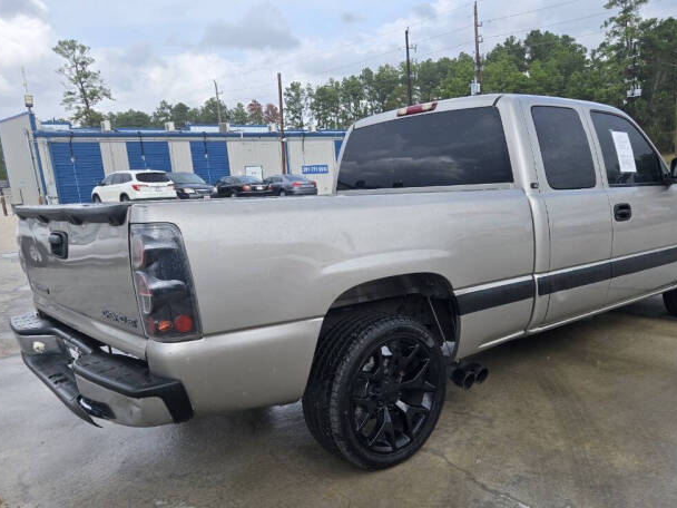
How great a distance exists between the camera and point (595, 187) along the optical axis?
323 centimetres

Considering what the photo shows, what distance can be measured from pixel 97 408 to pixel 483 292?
1.89 meters

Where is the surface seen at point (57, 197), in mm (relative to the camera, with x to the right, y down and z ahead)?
(-16327, -3288, 30978)

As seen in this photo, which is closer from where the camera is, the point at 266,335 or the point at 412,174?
the point at 266,335

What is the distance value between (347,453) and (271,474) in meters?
0.45

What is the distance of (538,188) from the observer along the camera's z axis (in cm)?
293

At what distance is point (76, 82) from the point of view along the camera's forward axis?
188 feet

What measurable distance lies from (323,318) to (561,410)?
5.62ft

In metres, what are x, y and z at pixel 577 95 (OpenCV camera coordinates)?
(29.46, -19.55, 60.39)

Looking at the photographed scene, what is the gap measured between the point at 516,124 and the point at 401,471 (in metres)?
2.04

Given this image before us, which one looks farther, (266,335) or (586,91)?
(586,91)

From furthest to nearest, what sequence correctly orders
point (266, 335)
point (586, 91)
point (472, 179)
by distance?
1. point (586, 91)
2. point (472, 179)
3. point (266, 335)

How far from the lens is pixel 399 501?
2.20 metres

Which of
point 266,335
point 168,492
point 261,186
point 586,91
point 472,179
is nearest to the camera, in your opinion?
point 266,335

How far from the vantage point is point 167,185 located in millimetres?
22386

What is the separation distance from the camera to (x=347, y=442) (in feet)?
7.46

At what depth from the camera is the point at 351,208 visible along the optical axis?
87.9 inches

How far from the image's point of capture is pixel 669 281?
3893 mm

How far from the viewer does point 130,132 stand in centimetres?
3509

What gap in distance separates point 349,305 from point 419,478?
2.88 ft

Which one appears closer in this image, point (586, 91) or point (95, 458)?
point (95, 458)

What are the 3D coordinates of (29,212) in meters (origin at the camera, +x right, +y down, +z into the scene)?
(-1.59, -0.22, 2.75)

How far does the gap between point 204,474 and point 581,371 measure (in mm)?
2557
